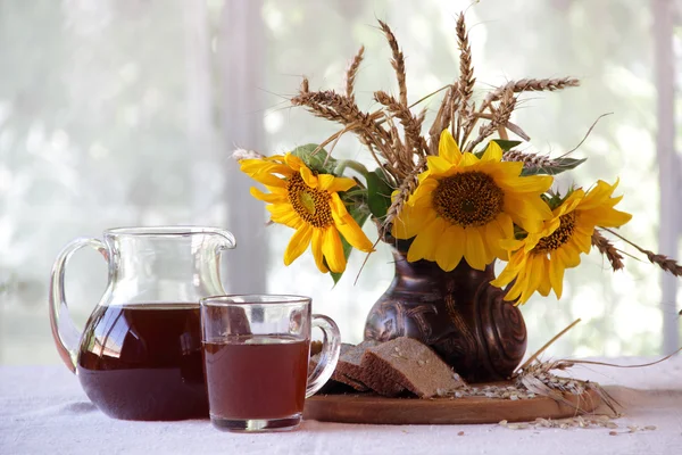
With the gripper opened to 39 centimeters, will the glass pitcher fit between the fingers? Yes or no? Yes
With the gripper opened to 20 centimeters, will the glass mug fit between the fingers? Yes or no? Yes
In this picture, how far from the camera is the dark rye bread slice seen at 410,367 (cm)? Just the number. 115.2
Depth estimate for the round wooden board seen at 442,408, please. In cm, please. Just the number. 111.4
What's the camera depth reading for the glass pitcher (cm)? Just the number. 112.7
